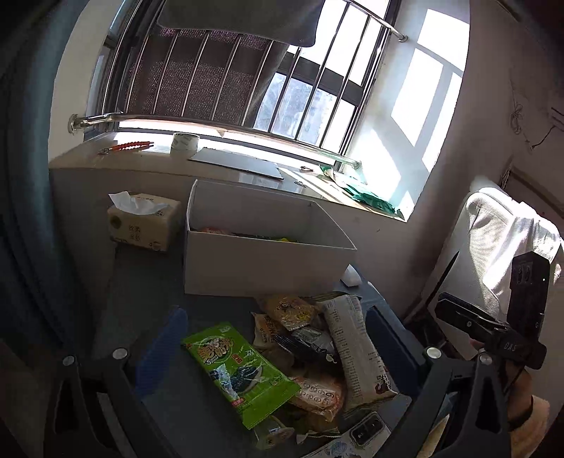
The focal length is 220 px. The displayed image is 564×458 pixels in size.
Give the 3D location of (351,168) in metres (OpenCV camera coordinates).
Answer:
(0.396, -0.406, 1.071)

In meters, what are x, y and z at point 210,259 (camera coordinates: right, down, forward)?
(-0.096, 0.022, 0.300)

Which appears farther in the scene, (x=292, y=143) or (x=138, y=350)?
(x=292, y=143)

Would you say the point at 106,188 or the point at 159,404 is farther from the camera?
the point at 106,188

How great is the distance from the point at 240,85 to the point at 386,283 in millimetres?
1095

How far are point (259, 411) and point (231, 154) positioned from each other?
28.58 inches

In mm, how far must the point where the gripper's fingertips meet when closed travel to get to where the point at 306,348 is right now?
150

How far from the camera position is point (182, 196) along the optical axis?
1.483 feet

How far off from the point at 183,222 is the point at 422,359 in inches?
19.47

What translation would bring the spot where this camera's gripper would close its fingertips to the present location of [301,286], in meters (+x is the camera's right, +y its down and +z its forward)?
(0.043, 0.042, 0.256)

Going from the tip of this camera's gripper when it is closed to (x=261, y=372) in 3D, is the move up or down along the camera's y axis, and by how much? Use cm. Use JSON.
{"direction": "down", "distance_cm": 11.2}

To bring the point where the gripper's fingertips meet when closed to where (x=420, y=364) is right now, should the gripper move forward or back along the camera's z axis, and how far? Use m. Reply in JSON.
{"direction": "back", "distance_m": 0.070}

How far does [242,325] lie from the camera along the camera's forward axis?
31.2 cm

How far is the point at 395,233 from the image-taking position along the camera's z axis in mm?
753

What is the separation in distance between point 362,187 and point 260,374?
78.6 cm

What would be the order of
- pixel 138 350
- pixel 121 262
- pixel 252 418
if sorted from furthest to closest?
pixel 121 262 → pixel 252 418 → pixel 138 350

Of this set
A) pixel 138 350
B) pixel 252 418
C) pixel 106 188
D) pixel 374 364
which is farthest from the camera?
pixel 106 188

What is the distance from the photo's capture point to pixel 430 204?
2.368ft

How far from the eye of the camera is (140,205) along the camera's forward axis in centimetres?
34.6

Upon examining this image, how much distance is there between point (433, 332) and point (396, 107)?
1.351 metres

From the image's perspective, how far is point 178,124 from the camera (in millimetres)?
722

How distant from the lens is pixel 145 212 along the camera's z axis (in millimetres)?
332

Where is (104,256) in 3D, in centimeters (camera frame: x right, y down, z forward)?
(-48.0, 3.4, 46.0)

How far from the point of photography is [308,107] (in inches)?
31.37

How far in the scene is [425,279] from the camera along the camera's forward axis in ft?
3.581

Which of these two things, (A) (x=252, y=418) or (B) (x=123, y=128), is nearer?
(A) (x=252, y=418)

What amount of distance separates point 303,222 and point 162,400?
0.483 m
